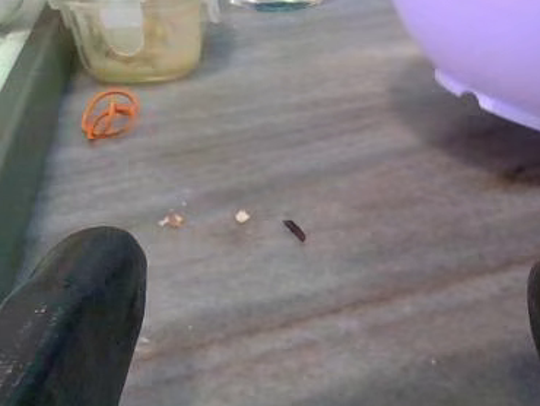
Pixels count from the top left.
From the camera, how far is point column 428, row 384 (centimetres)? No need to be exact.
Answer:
11 centimetres or so.
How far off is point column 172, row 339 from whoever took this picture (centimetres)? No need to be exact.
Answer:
Close to 12 centimetres.
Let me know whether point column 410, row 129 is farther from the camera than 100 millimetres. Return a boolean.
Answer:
true
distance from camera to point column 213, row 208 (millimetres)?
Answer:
It's about 158 millimetres away.
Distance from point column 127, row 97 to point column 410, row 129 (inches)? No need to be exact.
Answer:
4 inches
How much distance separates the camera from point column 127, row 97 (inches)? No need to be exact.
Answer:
Point column 127, row 97 sits about 9 inches away.
